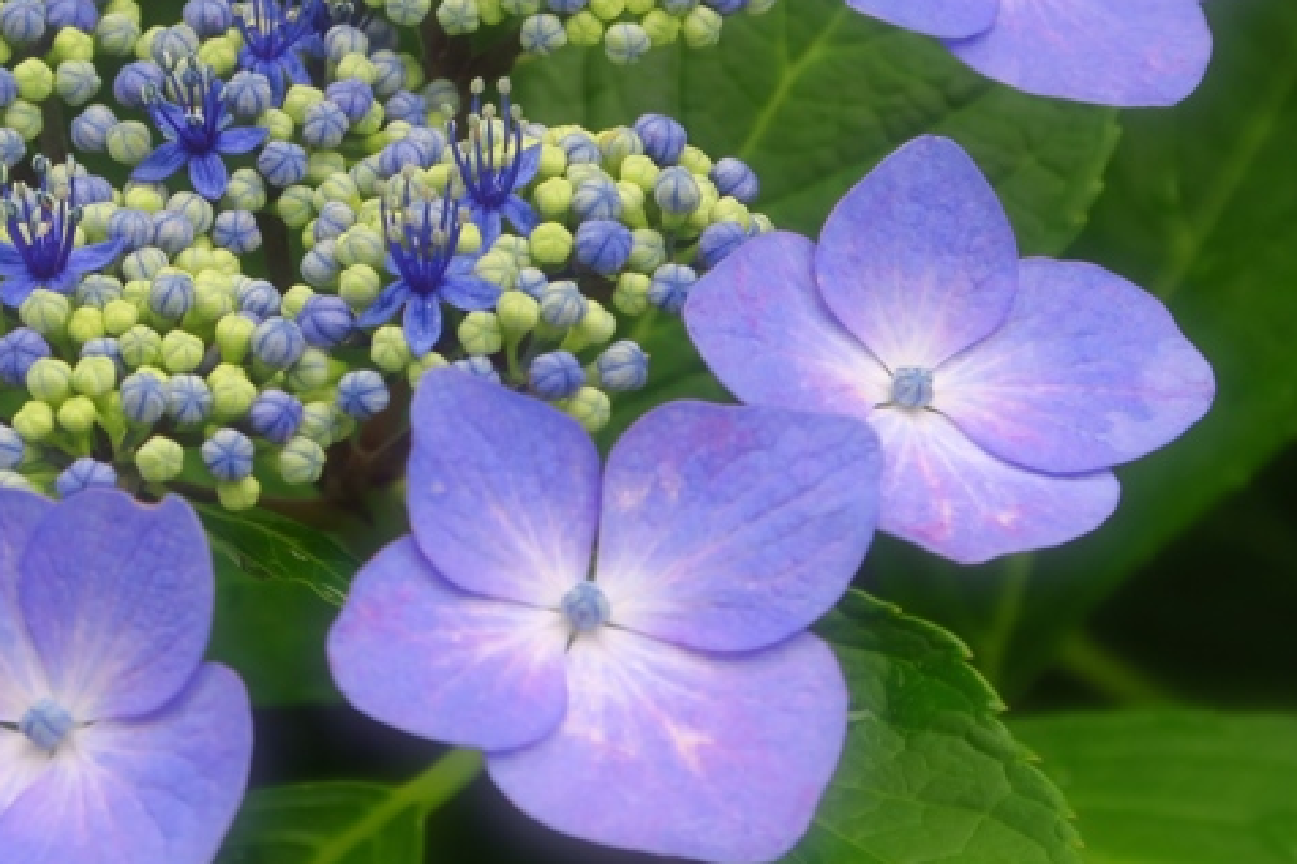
[INFO] width of the purple four-petal floret at 622,614 in scene: 0.034 m.
[INFO] the pink tinted petal at 685,748 span: 0.025 m.
